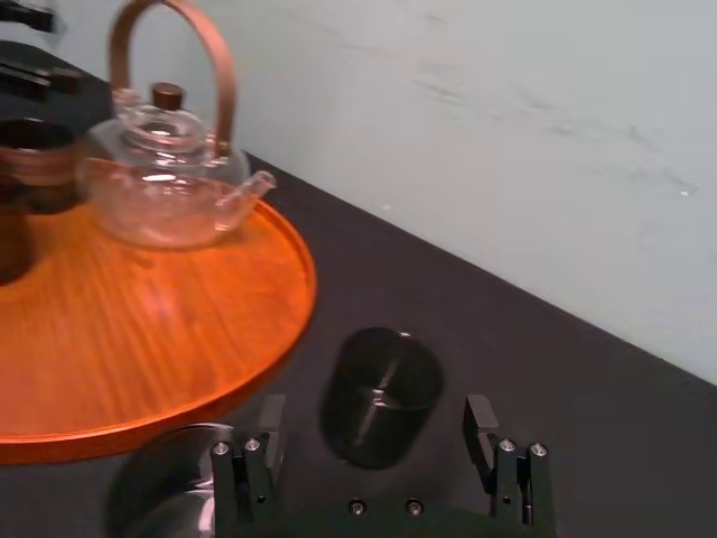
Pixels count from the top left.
Prompt: Is the camera closer to pixel column 506, row 68 than to pixel column 150, row 421?
Response: no

Prompt: Okay, pixel column 138, row 516 versus pixel column 421, row 129: which one's closer to the camera?
Response: pixel column 138, row 516

Prompt: Determine the distance from pixel column 421, row 48 to pixel column 506, row 68.
Response: 92 mm

Prompt: Going by depth from the camera, is pixel column 495, row 339 the nearer one relative to pixel column 168, row 388?
Response: no

Prompt: Depth of pixel column 421, row 48 from the viewer?
Response: 465 mm

Prompt: How far apart, point to point, are pixel column 168, row 388 and pixel column 495, row 339?
Response: 283 mm

Prompt: Distance, pixel column 421, row 129 to pixel column 138, row 516?
Response: 442 mm

